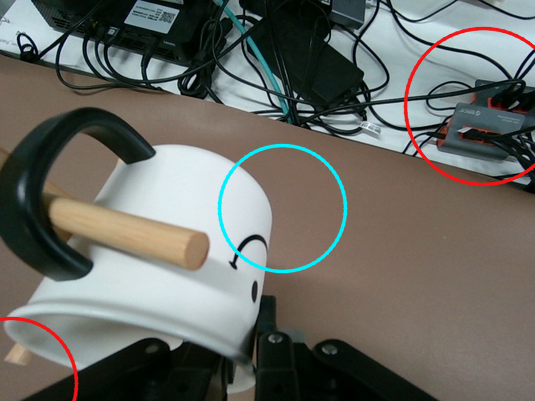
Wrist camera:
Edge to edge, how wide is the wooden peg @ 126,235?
About 0.4 inches

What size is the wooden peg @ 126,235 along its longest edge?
About 2.0 inches

